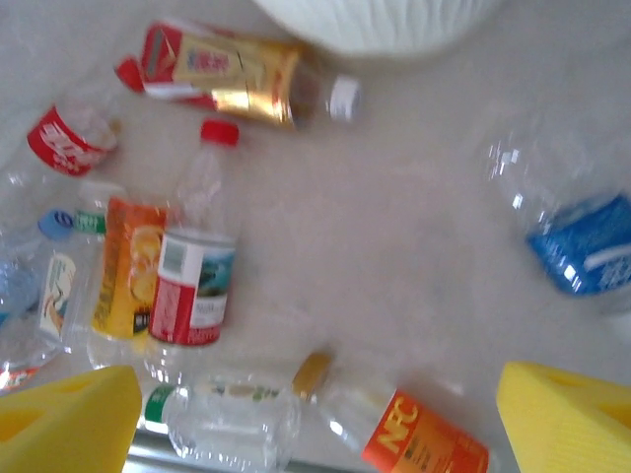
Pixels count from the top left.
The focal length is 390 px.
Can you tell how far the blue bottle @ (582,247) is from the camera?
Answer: Looks like 231 mm.
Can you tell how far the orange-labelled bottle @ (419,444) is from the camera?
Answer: Looks like 268 mm.
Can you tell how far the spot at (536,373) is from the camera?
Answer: Looks like 80 mm.
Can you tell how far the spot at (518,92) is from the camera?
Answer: Looks like 293 mm.
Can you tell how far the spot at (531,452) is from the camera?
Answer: Looks like 80 mm.
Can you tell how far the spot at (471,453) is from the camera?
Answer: Looks like 268 mm.
